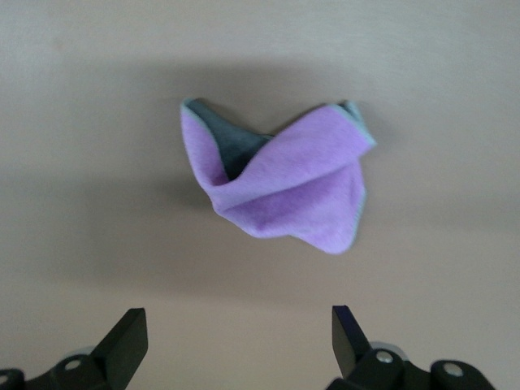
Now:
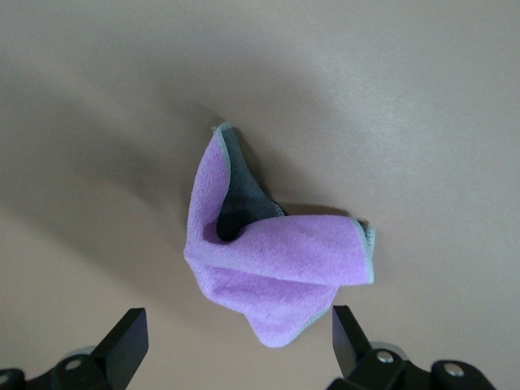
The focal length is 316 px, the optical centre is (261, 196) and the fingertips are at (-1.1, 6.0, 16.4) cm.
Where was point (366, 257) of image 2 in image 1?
[356, 125]
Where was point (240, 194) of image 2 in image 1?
[230, 143]
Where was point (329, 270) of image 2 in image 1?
[330, 154]
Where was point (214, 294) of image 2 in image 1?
[259, 231]
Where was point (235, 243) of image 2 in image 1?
[240, 175]
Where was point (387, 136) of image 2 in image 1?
[313, 19]
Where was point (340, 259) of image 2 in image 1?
[333, 140]
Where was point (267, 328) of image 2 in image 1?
[323, 236]
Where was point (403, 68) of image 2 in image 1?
out of view
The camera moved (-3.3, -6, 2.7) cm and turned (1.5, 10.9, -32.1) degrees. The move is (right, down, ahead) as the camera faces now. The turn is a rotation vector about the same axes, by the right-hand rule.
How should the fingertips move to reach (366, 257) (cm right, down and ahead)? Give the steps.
In image 1: (356, 125)
Lens distortion: small
Corrected for the turn = (356, 125) rotated by (-1.5, -10.9, 32.1) degrees = (315, 179)
Disparity in y = 179 - 257 = -78 px
Pixels from centre = 179 - 196 = -17 px
Depth = (focal length * move down - pixels from centre * move ahead) / disparity = (316 * (-6) - (-17) * 2.7) / (-78) = (-1896 - (-45.9)) / (-78) = -1850.1 / (-78) = 23.7 cm
Right of the camera = (x - centre x) * depth / focal length = (366 - 261) * 23.7 / 316 = 7.9 cm
Down from the camera = (y - centre y) * depth / focal length = (257 - 196) * 23.7 / 316 = 4.6 cm
Offset = (right, down, depth) - fingertips = (7.9, 4.6, 23.7) - (-1.1, 6.0, 16.4) = (9.0, -1.4, 7.3) cm
Between the fingers? no
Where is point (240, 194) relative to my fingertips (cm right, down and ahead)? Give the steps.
In image 1: (230, 143)
Lens distortion: small
Corrected for the turn = (230, 143) rotated by (-1.5, -10.9, 32.1) degrees = (203, 125)
Disparity in y = 125 - 194 = -69 px
Pixels from centre = 125 - 196 = -71 px
Depth = (focal length * move down - pixels from centre * move ahead) / disparity = (316 * (-6) - (-71) * 2.7) / (-69) = (-1896 - (-191.7)) / (-69) = -1704.3 / (-69) = 24.7 cm
Right of the camera = (x - centre x) * depth / focal length = (240 - 261) * 24.7 / 316 = -1.6 cm
Down from the camera = (y - centre y) * depth / focal length = (194 - 196) * 24.7 / 316 = -0.2 cm
Offset = (right, down, depth) - fingertips = (-1.6, -0.2, 24.7) - (-1.1, 6.0, 16.4) = (-0.5, -6.2, 8.3) cm
Between the fingers? no
